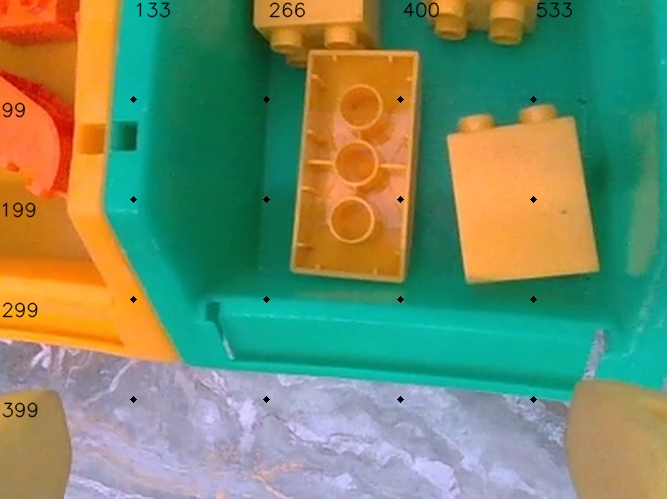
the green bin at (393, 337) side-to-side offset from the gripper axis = right by 1.9 cm
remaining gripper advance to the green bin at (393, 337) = 6.1 cm
